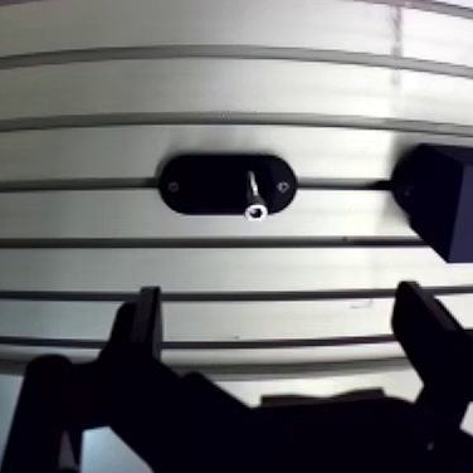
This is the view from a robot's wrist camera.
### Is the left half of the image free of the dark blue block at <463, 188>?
yes

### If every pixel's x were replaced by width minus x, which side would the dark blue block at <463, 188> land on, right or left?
left

